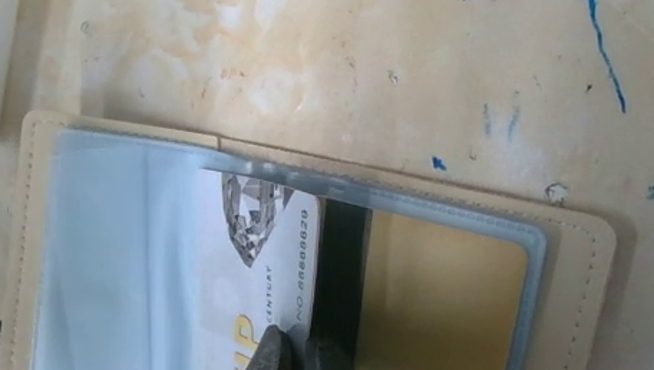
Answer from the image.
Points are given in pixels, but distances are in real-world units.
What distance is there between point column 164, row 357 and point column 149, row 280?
2 centimetres.
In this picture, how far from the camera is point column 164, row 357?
17 centimetres.
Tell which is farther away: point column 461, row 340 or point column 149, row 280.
Point column 149, row 280.
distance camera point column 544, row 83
12 centimetres.
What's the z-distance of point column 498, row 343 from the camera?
13 centimetres.
